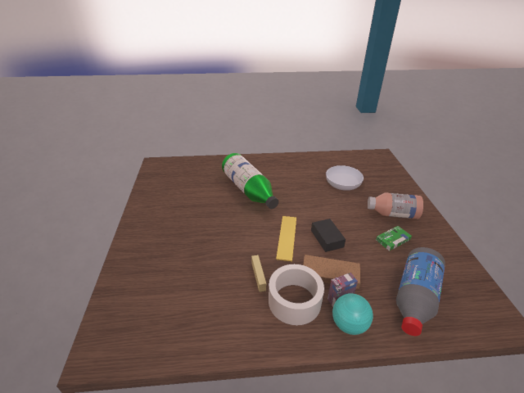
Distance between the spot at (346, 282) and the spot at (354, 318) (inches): 2.7 inches
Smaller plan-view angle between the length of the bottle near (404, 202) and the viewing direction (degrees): 83°
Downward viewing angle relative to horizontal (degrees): 37°
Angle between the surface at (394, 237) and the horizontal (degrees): 0°
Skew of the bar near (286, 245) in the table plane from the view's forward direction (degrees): 8°
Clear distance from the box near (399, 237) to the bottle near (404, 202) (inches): 1.2 inches
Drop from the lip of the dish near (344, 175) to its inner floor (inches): 0.8 inches
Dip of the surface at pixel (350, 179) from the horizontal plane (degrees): 1°
